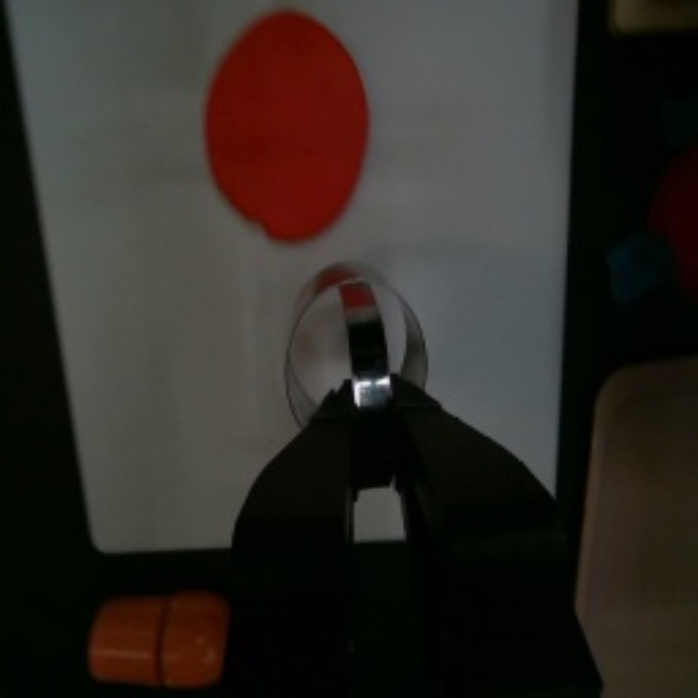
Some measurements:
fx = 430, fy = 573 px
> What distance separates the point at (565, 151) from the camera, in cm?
Estimated at 20 cm.
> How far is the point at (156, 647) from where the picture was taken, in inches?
Somewhere near 9 in.
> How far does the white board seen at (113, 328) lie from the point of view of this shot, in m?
Approximately 0.22 m.
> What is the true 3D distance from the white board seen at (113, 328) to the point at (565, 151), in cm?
That's roughly 23 cm.
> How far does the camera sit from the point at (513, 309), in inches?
Approximately 9 in.
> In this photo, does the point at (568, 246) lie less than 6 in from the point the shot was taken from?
no
